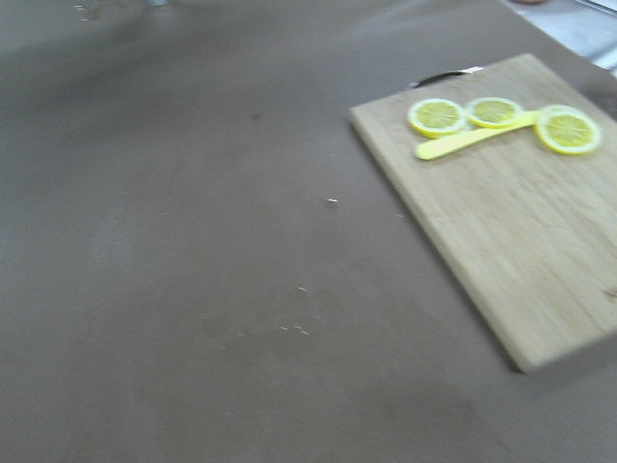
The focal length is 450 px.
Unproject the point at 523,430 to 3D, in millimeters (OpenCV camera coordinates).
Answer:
(151, 141, 313)

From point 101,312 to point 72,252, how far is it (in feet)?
0.265

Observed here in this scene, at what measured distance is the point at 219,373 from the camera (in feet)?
1.162

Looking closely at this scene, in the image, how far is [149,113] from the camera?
55.0 cm

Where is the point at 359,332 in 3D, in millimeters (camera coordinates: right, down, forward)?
(40, 83, 364)

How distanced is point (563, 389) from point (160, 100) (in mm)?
524

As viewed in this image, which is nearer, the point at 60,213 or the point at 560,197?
the point at 560,197

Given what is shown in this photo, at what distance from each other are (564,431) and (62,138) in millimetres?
583

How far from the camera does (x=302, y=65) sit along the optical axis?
58.0cm

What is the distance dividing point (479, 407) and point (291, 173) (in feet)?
0.916

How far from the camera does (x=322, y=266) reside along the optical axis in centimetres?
40.2

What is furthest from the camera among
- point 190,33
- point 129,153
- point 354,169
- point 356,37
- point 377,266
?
point 190,33

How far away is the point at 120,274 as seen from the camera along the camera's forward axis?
16.38 inches

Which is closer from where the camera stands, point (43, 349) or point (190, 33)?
point (43, 349)

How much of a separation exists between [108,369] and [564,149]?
1.521ft

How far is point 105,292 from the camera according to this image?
15.96 inches

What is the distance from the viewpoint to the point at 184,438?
32.8 cm

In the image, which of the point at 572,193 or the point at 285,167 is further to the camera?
the point at 285,167

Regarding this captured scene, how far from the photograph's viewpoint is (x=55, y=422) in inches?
13.47

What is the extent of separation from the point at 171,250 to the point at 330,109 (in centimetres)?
23.7

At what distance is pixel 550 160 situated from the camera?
0.433 m

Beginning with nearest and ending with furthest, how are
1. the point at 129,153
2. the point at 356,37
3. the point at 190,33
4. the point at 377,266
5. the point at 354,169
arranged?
the point at 377,266 < the point at 354,169 < the point at 129,153 < the point at 356,37 < the point at 190,33

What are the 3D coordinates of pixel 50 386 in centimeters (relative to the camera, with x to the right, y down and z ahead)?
(-20.9, 12.6, 35.8)
